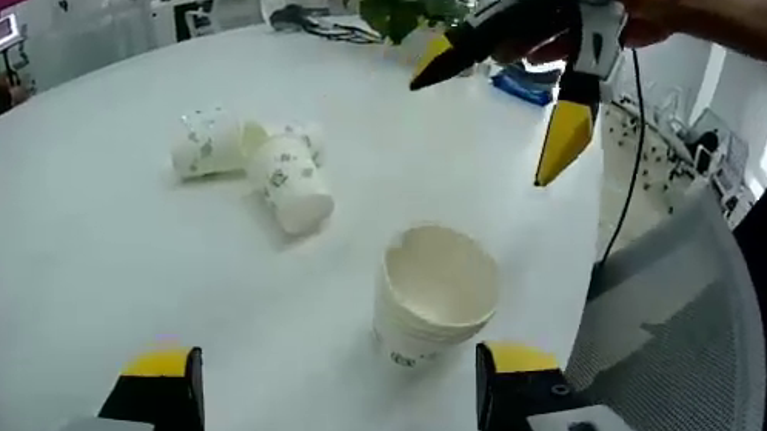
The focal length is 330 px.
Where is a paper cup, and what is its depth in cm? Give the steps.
Location: (285, 174)
Endpoints: (257, 190), (313, 162)
Apparent size = sqrt((313 - 257)**2 + (190 - 162)**2) = 63 px
Real size ~ 6.3 cm
Depth = focal length * real size / apparent size = 330 * 6.3 / 63 = 33.0 cm
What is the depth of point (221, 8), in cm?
194.5
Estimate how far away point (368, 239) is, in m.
0.33
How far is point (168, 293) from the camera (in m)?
0.26
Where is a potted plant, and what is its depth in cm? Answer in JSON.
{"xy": [408, 5], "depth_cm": 69.0}
